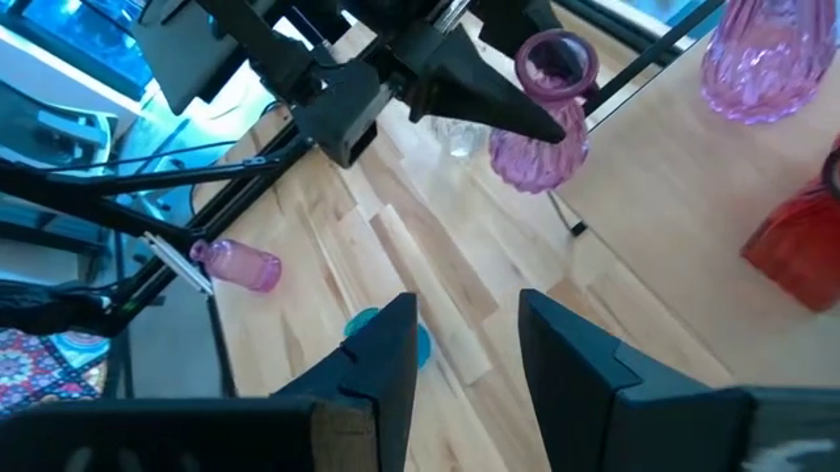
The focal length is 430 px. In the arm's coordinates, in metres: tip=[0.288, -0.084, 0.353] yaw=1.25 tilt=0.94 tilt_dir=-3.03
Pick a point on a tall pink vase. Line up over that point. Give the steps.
Tall pink vase: at (768, 57)
Going straight down, the gripper lands at: (634, 405)
Offset right in the image ~ 0.129 m
Offset up in the image ~ 0.173 m
Image right, in the arm's axes = (cos(yaw), sin(yaw)) = (cos(1.25), sin(1.25)) = (0.315, 0.949)
Image up, in the arm's axes = (-sin(yaw), cos(yaw)) = (-0.949, 0.315)
Move = offset right * image right + offset up * image up = 0.129 * (0.315, 0.949) + 0.173 * (-0.949, 0.315) = (-0.124, 0.177) m
New position = tip + move = (0.288, -0.084) + (-0.124, 0.177) = (0.164, 0.093) m
Distance to move = sqrt((-0.124)**2 + 0.177**2) = 0.216 m
Lined up before moving (within 0.02 m)? 0.216 >= 0.02, so no
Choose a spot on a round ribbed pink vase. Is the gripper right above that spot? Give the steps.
Round ribbed pink vase: at (534, 164)
Going straight down, the gripper lands at: (634, 405)
Offset right in the image ~ -0.005 m
Offset up in the image ~ 0.117 m
Image right, in the arm's axes = (cos(yaw), sin(yaw)) = (cos(1.25), sin(1.25)) = (0.315, 0.949)
Image up, in the arm's axes = (-sin(yaw), cos(yaw)) = (-0.949, 0.315)
Move = offset right * image right + offset up * image up = -0.005 * (0.315, 0.949) + 0.117 * (-0.949, 0.315) = (-0.113, 0.032) m
New position = tip + move = (0.288, -0.084) + (-0.113, 0.032) = (0.175, -0.052) m
Distance to move = sqrt((-0.113)**2 + 0.032**2) = 0.117 m
Lined up (within 0.02 m)? 0.117 >= 0.02, so no
